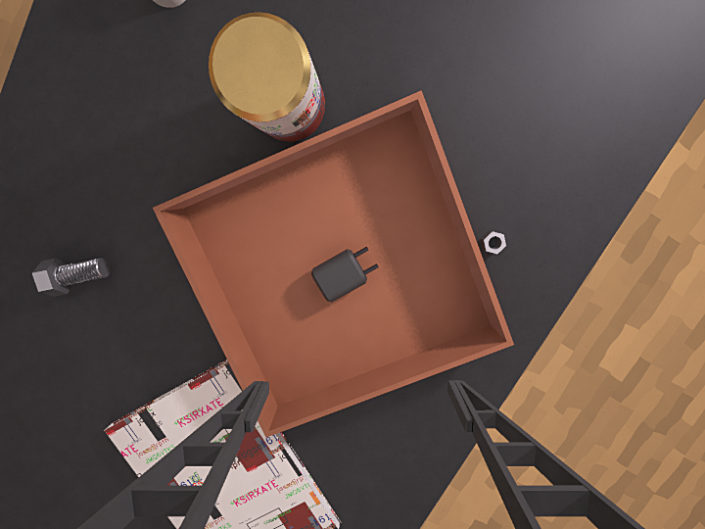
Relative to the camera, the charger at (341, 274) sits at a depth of 38.2 centimetres.
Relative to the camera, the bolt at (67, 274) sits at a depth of 38.8 centimetres.
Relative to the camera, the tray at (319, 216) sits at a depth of 39.6 centimetres.
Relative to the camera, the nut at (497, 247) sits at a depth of 39.5 centimetres.
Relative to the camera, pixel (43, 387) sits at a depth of 43.6 centimetres.
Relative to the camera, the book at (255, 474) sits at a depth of 43.4 centimetres.
